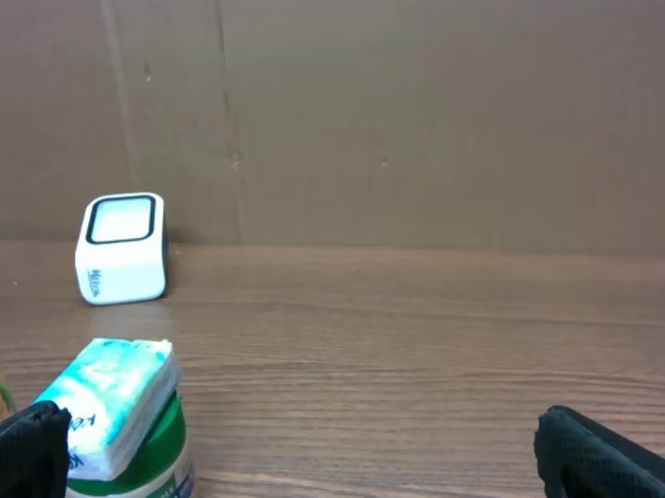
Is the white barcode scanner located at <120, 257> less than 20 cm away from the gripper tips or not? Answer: No.
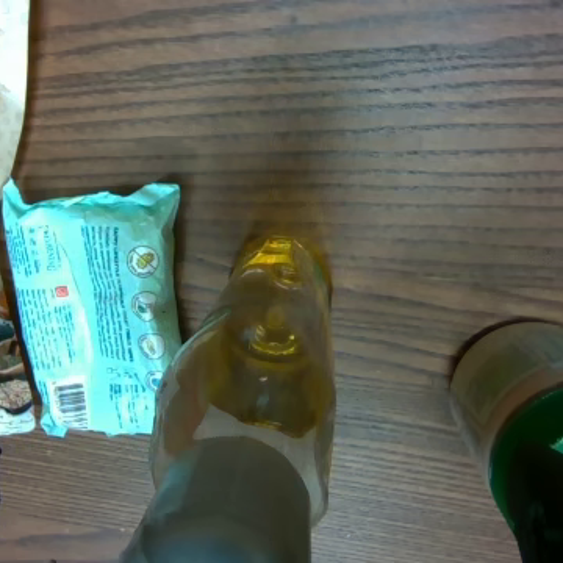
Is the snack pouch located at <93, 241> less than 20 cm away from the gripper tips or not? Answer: Yes.
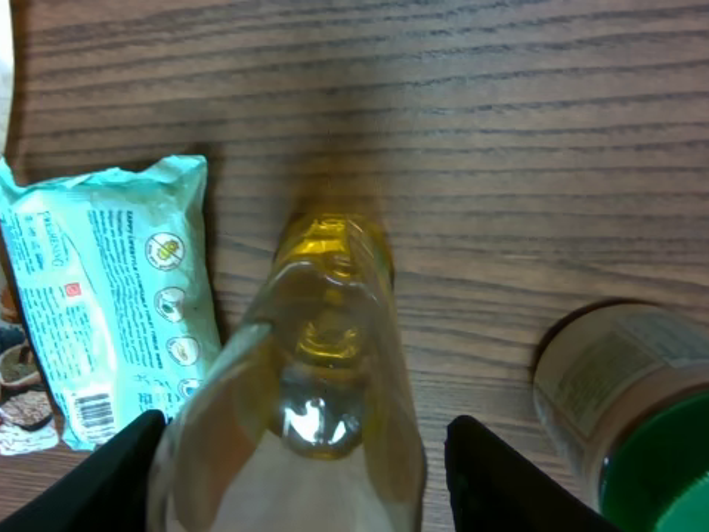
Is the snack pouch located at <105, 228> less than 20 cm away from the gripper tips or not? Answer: Yes.
